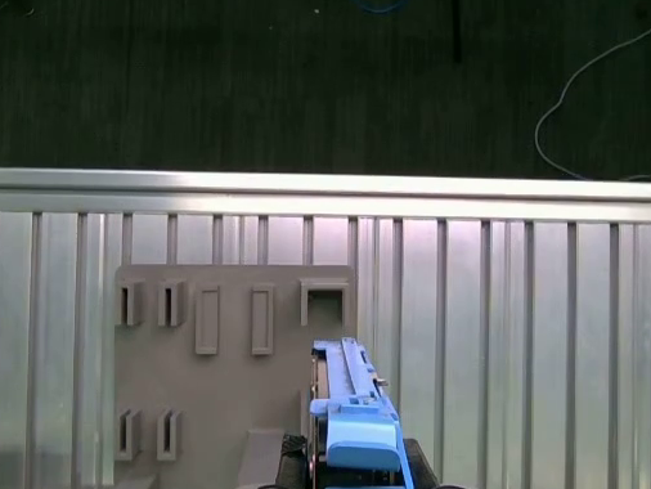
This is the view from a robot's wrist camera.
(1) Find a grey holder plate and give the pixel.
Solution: (230, 363)
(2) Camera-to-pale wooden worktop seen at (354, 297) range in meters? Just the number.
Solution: not in this picture
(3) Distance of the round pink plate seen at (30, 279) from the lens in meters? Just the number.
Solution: not in the image
